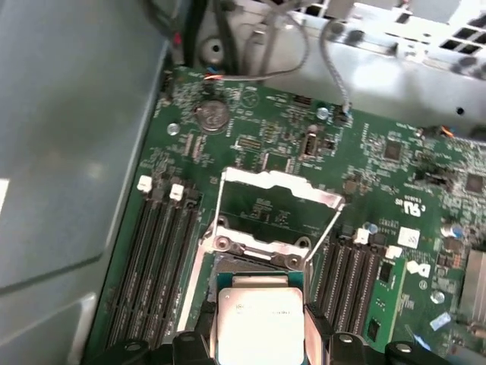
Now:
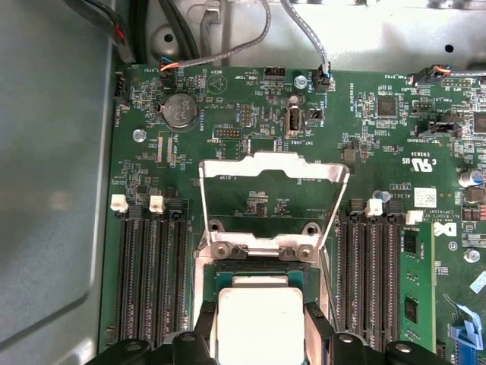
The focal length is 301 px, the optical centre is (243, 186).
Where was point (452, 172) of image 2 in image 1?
[437, 220]
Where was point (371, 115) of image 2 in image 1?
[378, 155]
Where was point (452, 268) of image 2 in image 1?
[418, 303]
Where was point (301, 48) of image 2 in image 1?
[329, 82]
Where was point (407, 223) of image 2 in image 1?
[386, 256]
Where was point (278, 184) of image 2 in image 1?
[283, 198]
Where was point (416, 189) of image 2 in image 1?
[402, 228]
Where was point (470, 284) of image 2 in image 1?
[430, 321]
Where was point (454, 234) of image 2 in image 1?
[426, 275]
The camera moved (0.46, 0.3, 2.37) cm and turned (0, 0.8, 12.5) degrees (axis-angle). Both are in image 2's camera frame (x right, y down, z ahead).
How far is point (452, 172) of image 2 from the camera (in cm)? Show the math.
In image 1: (437, 220)
Lens distortion: small
Corrected for the turn = (437, 220) rotated by (0, -0.8, -12.5) degrees = (434, 178)
Disparity in x = 434 - 452 = -18 px
Pixels from centre = 434 - 243 = 191 px
Depth = (focal length · move right - pixels from centre · move ahead) / disparity = (301 · 0.46 - 191 · 2.37) / (-18) = (138.46 - 452.67) / (-18) = -314.21 / (-18) = 17.5 cm
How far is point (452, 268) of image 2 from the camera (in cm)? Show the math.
In image 1: (418, 303)
Lens distortion: small
Corrected for the turn = (418, 303) rotated by (0, -0.8, -12.5) degrees = (433, 262)
Disparity in x = 433 - 452 = -19 px
Pixels from centre = 433 - 243 = 190 px
Depth = (focal length · move right - pixels from centre · move ahead) / disparity = (301 · 0.46 - 190 · 2.37) / (-19) = (138.46 - 450.3) / (-19) = -311.84 / (-19) = 16.4 cm
